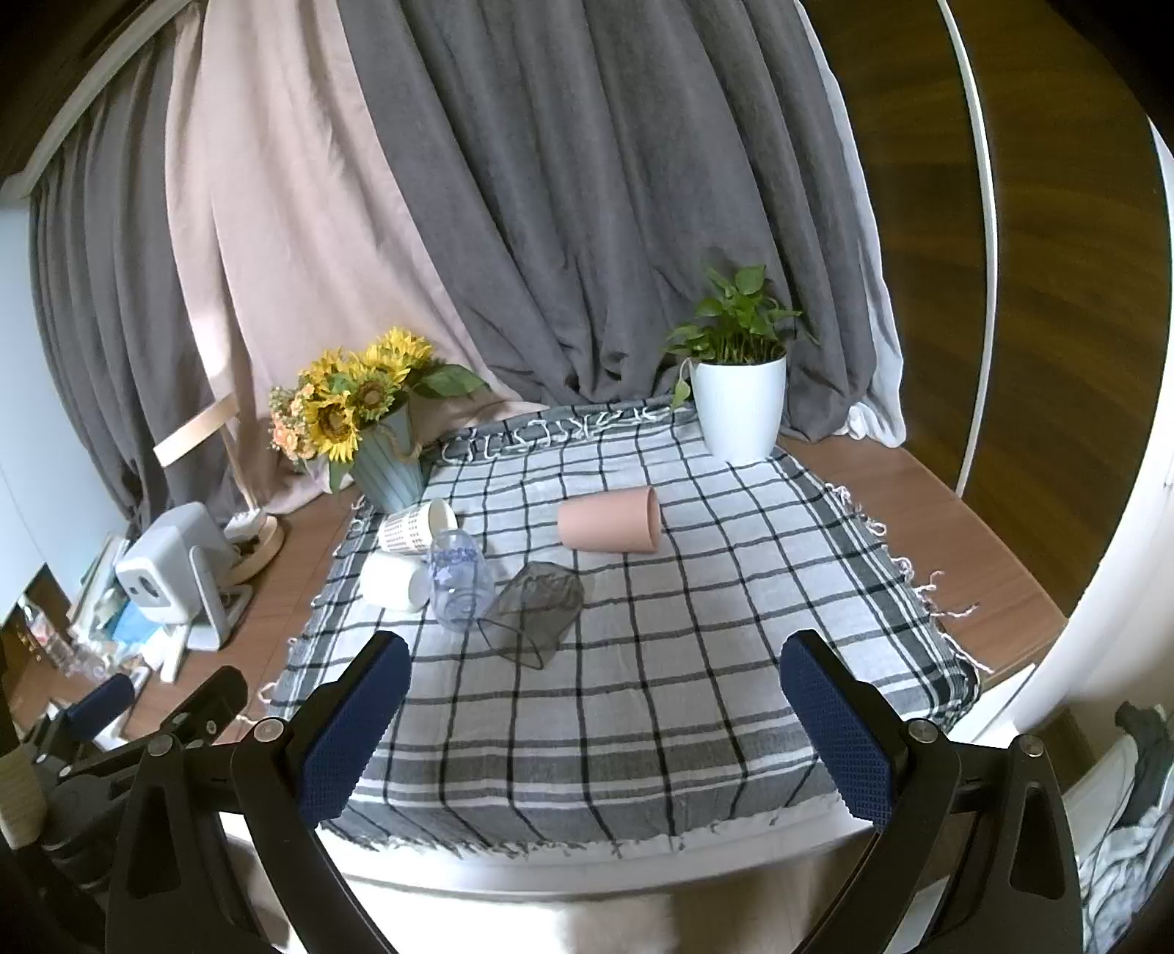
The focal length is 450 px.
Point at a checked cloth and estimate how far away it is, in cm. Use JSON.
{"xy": [658, 723], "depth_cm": 33.8}
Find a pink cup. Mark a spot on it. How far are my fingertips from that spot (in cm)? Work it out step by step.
Where the fingertips would meet: at (596, 629), depth ≈ 12.9 cm
Pink cup: at (613, 521), depth ≈ 49.0 cm
Ahead = object depth - fingertip depth = 49.0 - 12.9 = 36.1 cm
Right of the fingertips ≈ 2.1 cm
Down from the fingertips ≈ -1.9 cm
Straight-line distance = √(ahead² + right² + down²) = √(36.1² + 2.1² + (-1.9)²) = 36.2 cm
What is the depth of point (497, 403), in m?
0.81
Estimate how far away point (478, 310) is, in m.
0.69
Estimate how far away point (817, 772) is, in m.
0.29
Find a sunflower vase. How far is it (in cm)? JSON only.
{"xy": [385, 472], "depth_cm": 65.4}
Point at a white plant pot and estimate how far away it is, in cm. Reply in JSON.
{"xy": [739, 398], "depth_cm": 57.1}
